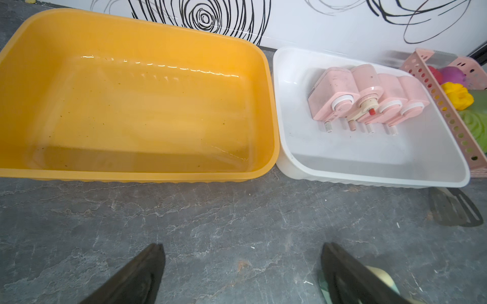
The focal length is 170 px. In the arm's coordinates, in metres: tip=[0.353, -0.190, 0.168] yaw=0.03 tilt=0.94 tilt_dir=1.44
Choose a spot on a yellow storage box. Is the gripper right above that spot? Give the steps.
Yellow storage box: at (132, 105)
Spot straight below the gripper: (216, 244)
Error right in the picture ≈ -0.155 m
Error up in the picture ≈ 0.199 m
Picture right, in the arm's axes = (cos(yaw), sin(yaw)) = (cos(0.03), sin(0.03)) = (1.000, 0.030)
Picture up, in the arm's axes = (-sin(yaw), cos(yaw)) = (-0.030, 1.000)
Move = error right × picture right + error up × picture up = -0.155 × (1.000, 0.030) + 0.199 × (-0.030, 1.000) = (-0.161, 0.194) m
Target = tip + move = (0.353, -0.190) + (-0.161, 0.194) = (0.192, 0.004) m
Distance to move = √((-0.161)² + 0.194²) = 0.252 m
Lined up (within 0.02 m)? 0.252 ≥ 0.02, so no
